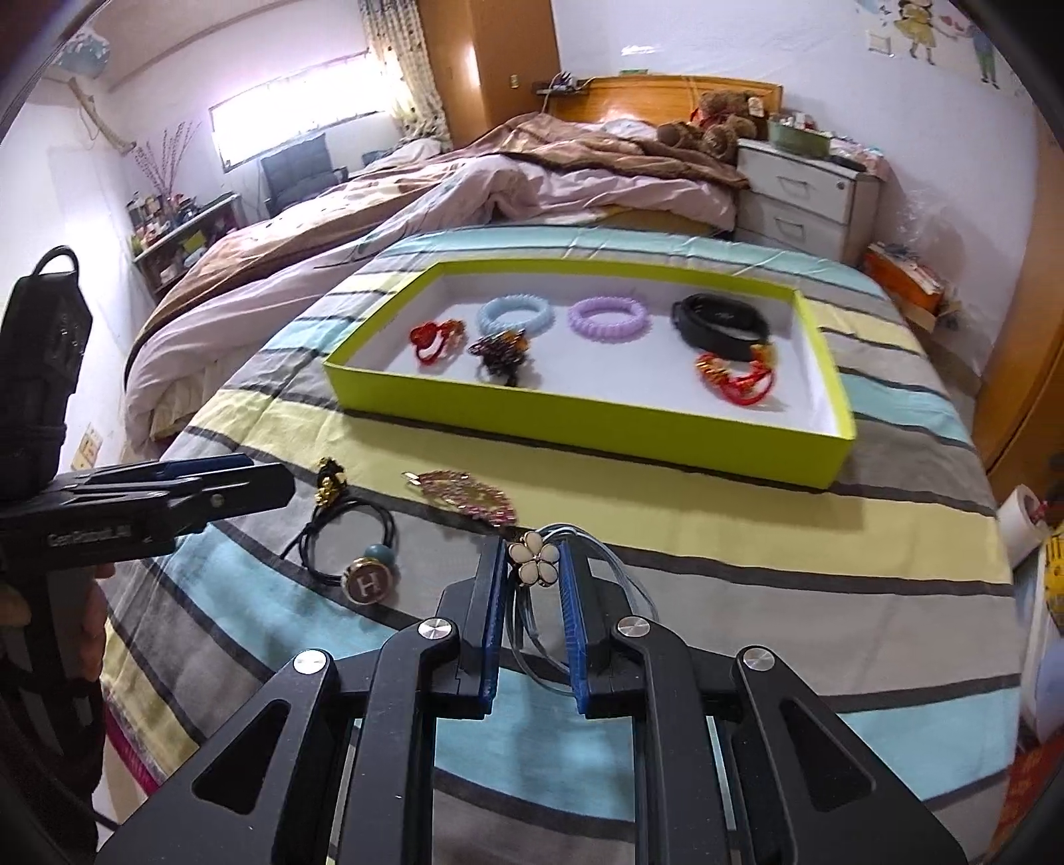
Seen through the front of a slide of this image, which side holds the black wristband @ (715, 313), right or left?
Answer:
Right.
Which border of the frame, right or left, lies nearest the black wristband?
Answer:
Right.
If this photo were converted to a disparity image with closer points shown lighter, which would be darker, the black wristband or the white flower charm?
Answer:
The black wristband.
